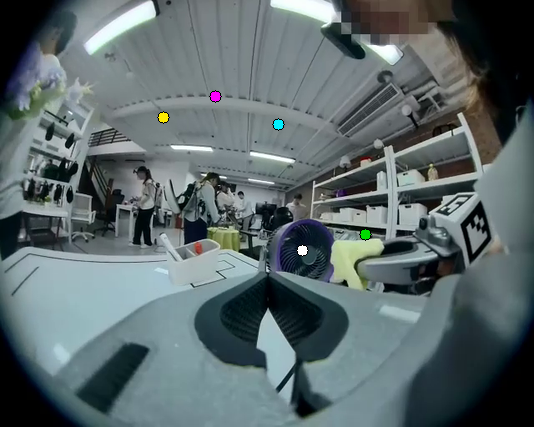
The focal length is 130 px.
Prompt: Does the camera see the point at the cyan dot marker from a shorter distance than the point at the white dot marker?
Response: no

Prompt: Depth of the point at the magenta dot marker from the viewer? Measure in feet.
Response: 5.5 ft

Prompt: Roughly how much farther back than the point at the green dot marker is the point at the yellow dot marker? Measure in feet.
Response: 1.7 ft

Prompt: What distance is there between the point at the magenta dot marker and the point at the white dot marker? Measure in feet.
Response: 8.9 ft

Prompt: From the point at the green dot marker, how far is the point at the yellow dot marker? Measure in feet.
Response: 14.9 ft

